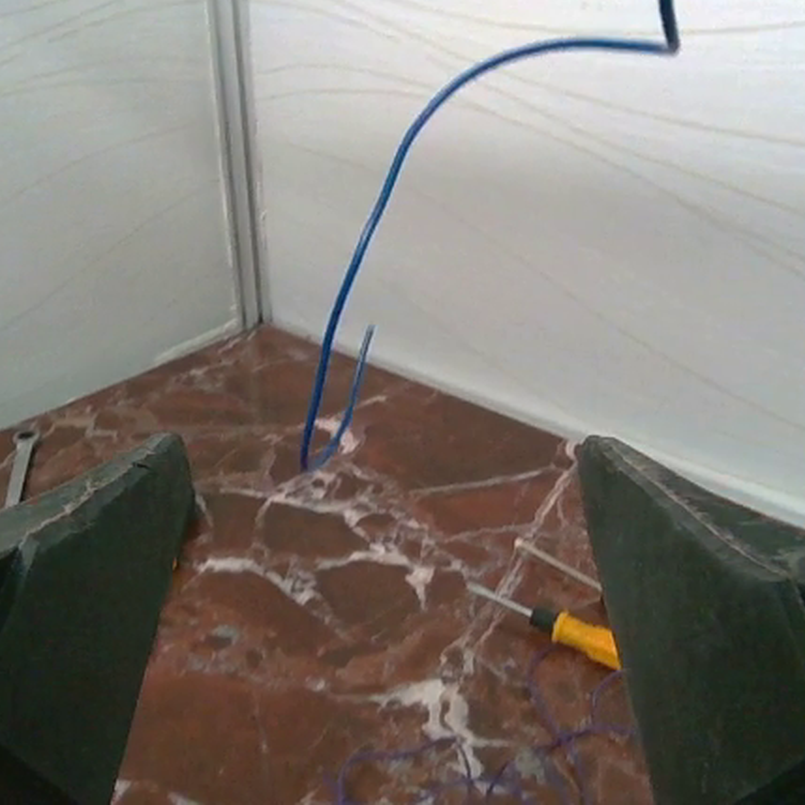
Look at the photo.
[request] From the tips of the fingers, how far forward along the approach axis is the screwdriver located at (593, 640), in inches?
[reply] Roughly 2.6 inches
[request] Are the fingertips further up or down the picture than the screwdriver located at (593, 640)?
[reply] Up
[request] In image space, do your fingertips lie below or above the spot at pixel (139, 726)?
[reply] Above
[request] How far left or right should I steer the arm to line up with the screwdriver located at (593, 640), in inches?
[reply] Right: 4.9 inches
